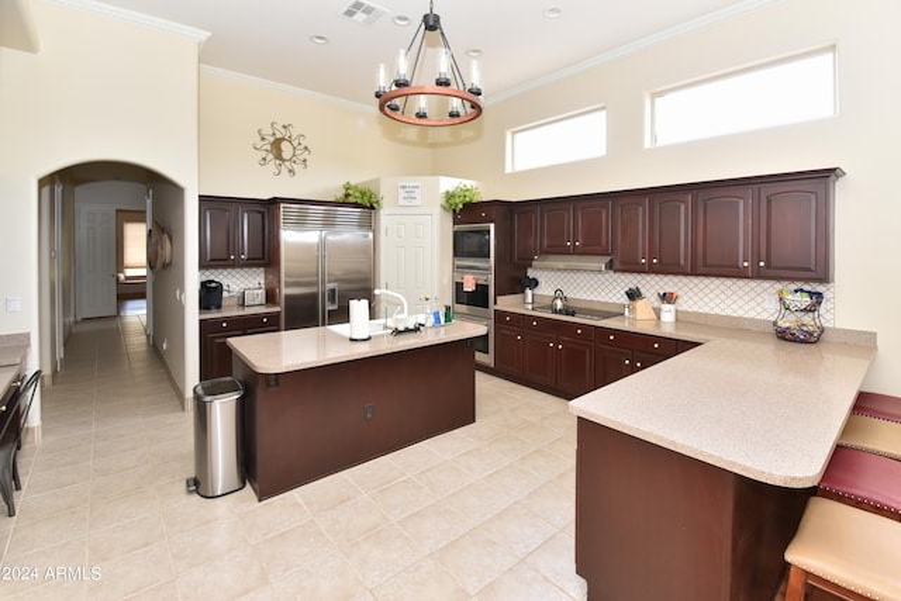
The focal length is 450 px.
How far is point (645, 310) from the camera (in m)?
4.648
